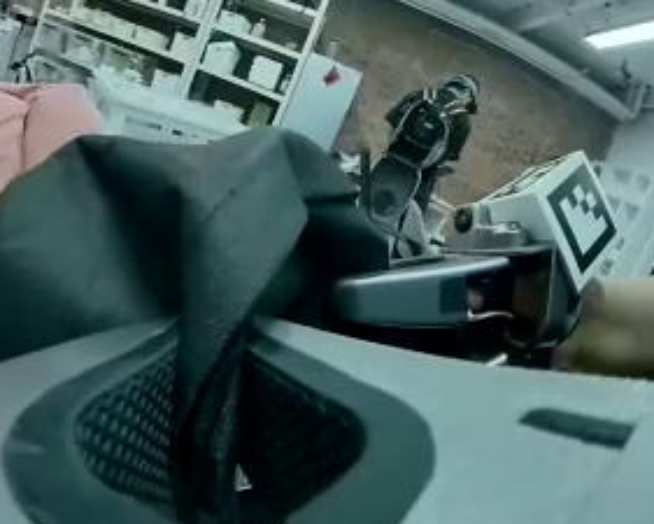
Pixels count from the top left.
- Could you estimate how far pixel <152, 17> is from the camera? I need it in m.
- Approximately 2.662 metres.
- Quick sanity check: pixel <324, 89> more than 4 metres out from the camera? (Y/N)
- N.
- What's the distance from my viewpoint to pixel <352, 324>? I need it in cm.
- Approximately 21.0 centimetres.
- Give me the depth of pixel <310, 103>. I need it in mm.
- Approximately 3102 millimetres.
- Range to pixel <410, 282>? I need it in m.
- Approximately 0.200 metres.
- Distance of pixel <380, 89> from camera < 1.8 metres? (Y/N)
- N.
